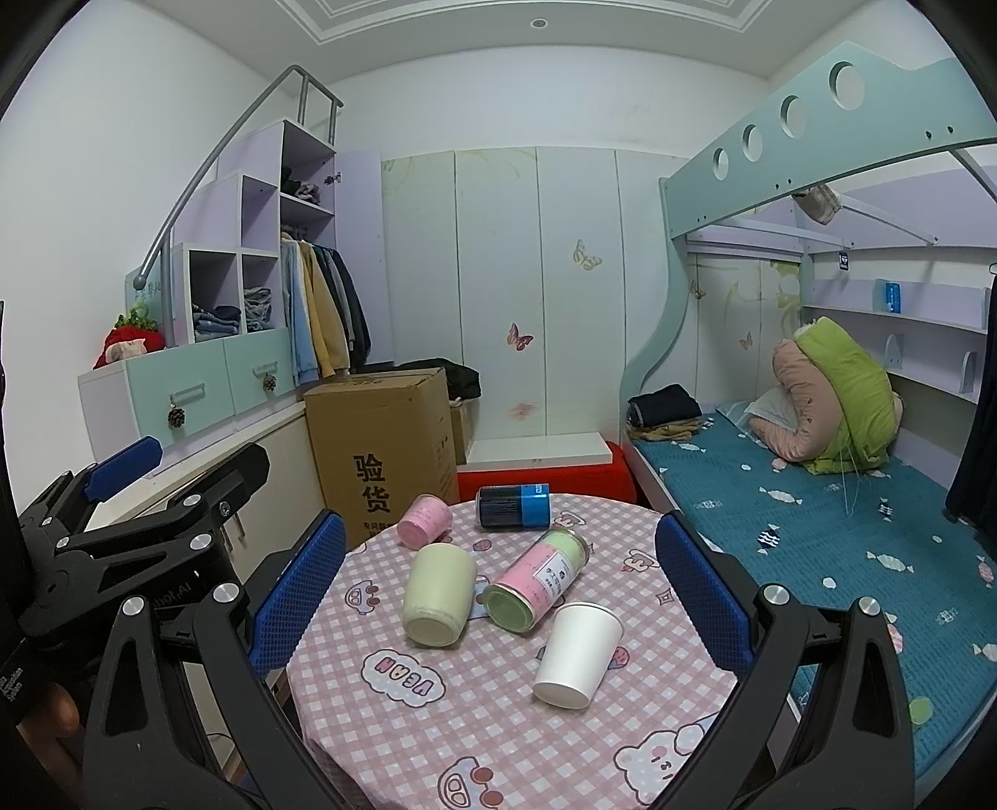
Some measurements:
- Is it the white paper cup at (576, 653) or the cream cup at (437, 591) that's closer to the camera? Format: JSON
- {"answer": "white paper cup"}
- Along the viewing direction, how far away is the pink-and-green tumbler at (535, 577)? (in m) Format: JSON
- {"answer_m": 0.375}
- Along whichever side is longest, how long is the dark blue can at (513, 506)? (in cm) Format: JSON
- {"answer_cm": 11.2}
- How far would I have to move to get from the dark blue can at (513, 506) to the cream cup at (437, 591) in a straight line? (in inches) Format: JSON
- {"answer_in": 8.7}
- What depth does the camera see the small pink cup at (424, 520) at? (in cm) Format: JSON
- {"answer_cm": 53.4}
